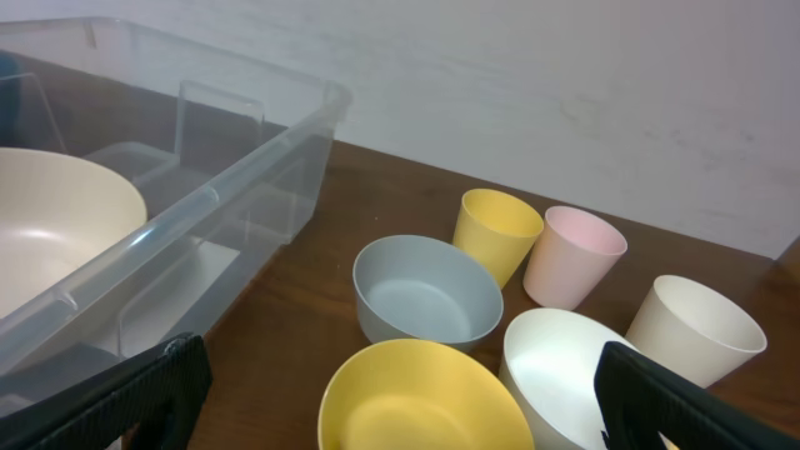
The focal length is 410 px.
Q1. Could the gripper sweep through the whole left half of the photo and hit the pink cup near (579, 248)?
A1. no

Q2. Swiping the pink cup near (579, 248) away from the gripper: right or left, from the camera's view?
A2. right

